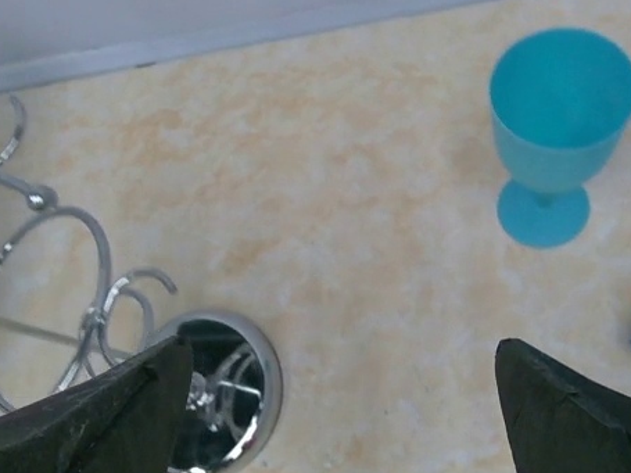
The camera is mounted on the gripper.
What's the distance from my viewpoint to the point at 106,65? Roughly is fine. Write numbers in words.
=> Six hundred seventy-seven millimetres
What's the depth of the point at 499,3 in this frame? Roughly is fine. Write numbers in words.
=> Five hundred thirty-eight millimetres
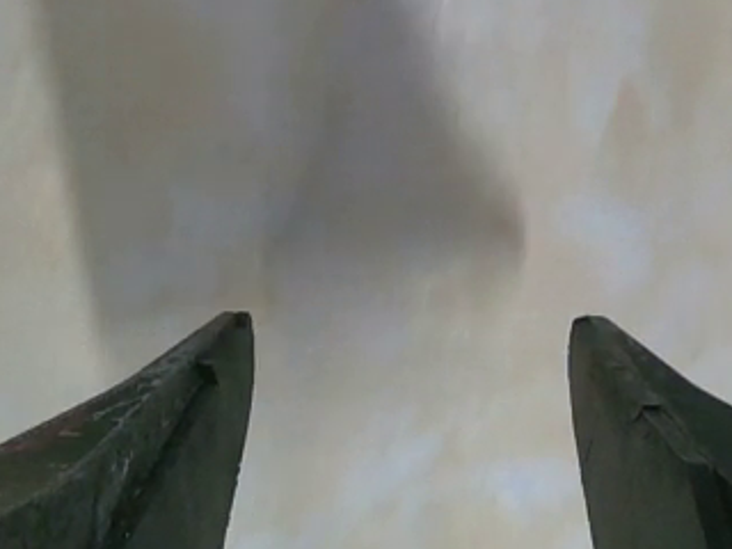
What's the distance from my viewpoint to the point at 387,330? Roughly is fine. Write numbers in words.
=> One hundred sixty-nine millimetres
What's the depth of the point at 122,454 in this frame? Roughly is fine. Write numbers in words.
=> Ninety-one millimetres
